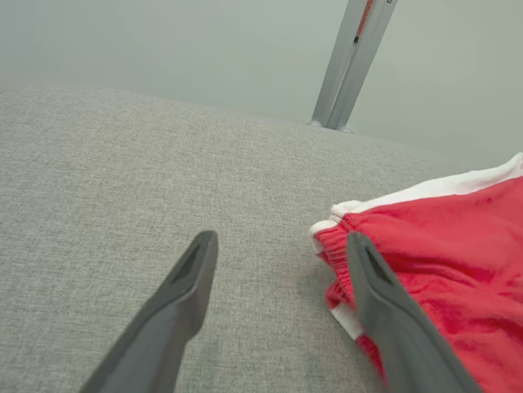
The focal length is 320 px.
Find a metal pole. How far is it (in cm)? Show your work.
Position in the image: (357, 60)
Edge pixels: (331, 54), (369, 67)
Size in pixels = sqrt((369 - 331)^2 + (67 - 54)^2) = 40 px
Physical size: about 7.7 cm
Depth = focal length * physical size / size in pixels = 320 * 7.7 / 40 = 61.6 cm
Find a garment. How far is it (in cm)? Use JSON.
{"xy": [495, 295], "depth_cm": 15.4}
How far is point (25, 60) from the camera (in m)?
0.561
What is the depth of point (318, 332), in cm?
15.9
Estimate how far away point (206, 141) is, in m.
0.263
